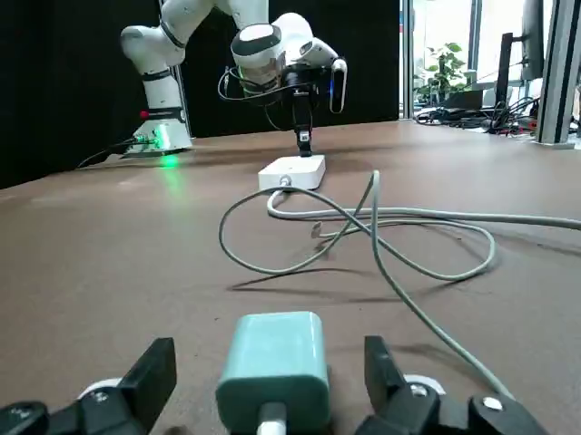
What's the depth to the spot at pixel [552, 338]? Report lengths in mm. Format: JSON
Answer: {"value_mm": 171}
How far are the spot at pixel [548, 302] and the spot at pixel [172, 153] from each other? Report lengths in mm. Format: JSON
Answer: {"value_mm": 1176}
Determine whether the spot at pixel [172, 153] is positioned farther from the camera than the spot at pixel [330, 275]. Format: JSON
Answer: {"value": true}
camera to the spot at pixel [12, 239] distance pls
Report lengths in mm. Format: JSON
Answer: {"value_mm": 408}
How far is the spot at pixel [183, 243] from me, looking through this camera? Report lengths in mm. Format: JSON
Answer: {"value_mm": 346}
